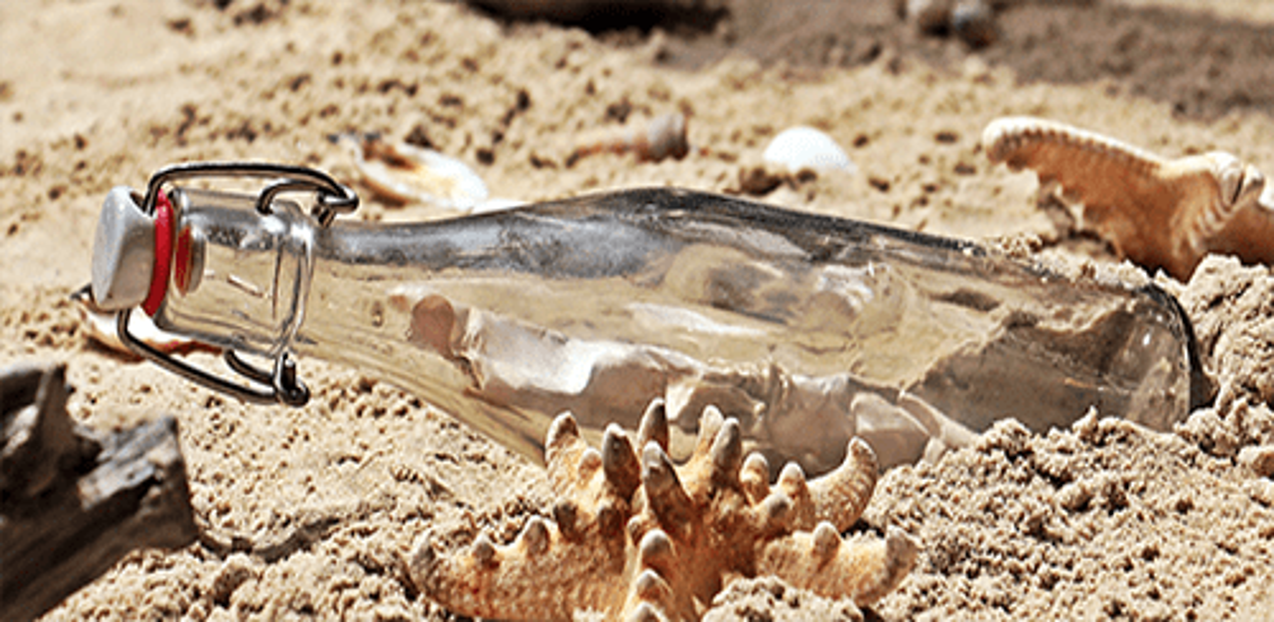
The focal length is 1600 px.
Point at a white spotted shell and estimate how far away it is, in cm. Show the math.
Pixel: (806, 151)
Edge pixels: (768, 146), (857, 166)
Apparent size = √((857 - 768)² + (166 - 146)²) = 91 px
Real size ≈ 2.6 cm
Distance from the camera = focal length · real size / apparent size = 1600 · 2.6 / 91 = 45.7 cm
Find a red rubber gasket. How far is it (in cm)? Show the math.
Pixel: (161, 256)
Edge pixels: (154, 314), (166, 195)
Apparent size = √((166 - 154)² + (314 - 195)²) = 120 px
Real size ≈ 2.1 cm
Distance from the camera = focal length · real size / apparent size = 1600 · 2.1 / 120 = 28.0 cm
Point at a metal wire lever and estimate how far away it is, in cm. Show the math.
Pixel: (263, 205)
Edge pixels: (222, 391), (268, 164)
Apparent size = √((268 - 222)² + (391 - 164)²) = 232 px
Real size ≈ 4.4 cm
Distance from the camera = focal length · real size / apparent size = 1600 · 4.4 / 232 = 30.3 cm
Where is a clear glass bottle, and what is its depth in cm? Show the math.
Pixel: (676, 319)
Edge pixels: (95, 274), (1196, 365)
Apparent size = √((1196 - 95)² + (365 - 274)²) = 1105 px
Real size ≈ 22.2 cm
Distance from the camera = focal length · real size / apparent size = 1600 · 22.2 / 1105 = 32.1 cm
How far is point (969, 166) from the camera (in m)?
0.460
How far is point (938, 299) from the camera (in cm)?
32.9
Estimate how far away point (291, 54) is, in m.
0.529
